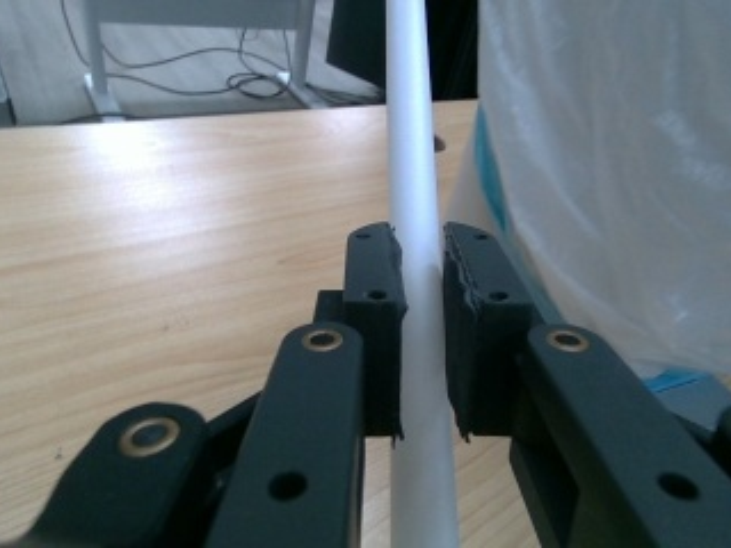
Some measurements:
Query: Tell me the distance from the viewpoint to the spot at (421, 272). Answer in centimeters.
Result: It's about 10.8 cm away.
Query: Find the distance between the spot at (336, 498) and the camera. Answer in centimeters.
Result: The camera is 5.0 cm from the spot at (336, 498).
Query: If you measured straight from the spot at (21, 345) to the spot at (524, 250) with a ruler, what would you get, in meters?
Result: 0.250 m
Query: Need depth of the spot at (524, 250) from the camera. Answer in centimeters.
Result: Maybe 24.0 cm.
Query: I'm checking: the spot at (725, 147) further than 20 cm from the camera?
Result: No.
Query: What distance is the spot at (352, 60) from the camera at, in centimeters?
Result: Close to 203.8 cm.
